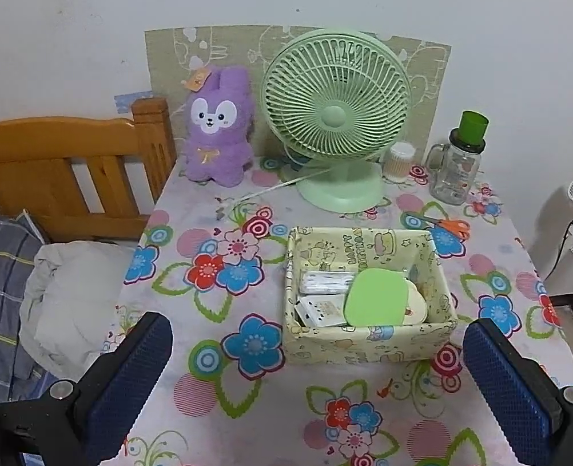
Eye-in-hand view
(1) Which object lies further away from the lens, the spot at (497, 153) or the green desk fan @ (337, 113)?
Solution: Of the spot at (497, 153) and the green desk fan @ (337, 113), the one farther from the camera is the spot at (497, 153).
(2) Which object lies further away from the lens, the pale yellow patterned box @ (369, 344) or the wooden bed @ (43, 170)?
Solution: Of the pale yellow patterned box @ (369, 344) and the wooden bed @ (43, 170), the one farther from the camera is the wooden bed.
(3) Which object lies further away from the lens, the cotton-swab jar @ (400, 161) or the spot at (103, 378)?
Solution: Of the cotton-swab jar @ (400, 161) and the spot at (103, 378), the one farther from the camera is the cotton-swab jar @ (400, 161).
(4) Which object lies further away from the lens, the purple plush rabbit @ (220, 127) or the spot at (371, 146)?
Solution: Of the purple plush rabbit @ (220, 127) and the spot at (371, 146), the one farther from the camera is the purple plush rabbit @ (220, 127).
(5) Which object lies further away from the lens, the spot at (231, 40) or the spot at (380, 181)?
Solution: Of the spot at (231, 40) and the spot at (380, 181), the one farther from the camera is the spot at (380, 181).
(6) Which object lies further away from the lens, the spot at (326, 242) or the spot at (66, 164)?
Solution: Of the spot at (326, 242) and the spot at (66, 164), the one farther from the camera is the spot at (66, 164).
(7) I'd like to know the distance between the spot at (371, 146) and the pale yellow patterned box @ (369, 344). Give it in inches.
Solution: The real-world distance between the spot at (371, 146) and the pale yellow patterned box @ (369, 344) is approximately 11.2in.
